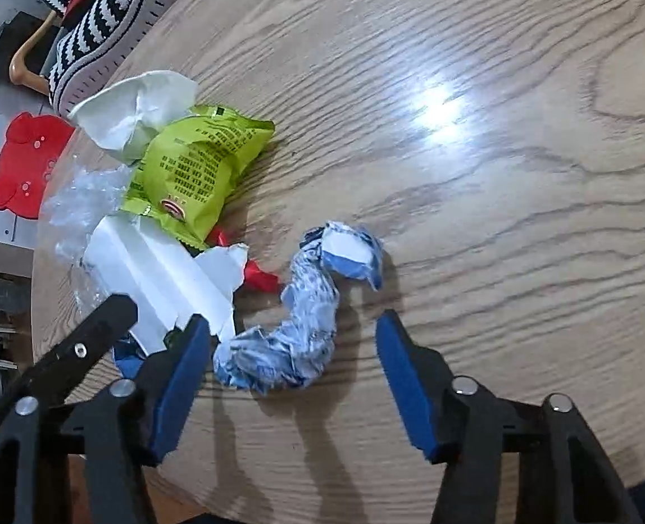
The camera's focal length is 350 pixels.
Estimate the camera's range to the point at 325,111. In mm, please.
174 mm.

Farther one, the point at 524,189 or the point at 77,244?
The point at 77,244.

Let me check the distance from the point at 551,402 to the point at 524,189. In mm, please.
83 mm.

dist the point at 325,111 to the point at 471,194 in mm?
91 mm.

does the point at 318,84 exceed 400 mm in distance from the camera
No.

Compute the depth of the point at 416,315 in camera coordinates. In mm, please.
137 mm.

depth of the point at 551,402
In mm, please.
69 mm.

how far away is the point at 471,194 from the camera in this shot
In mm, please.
130 mm.

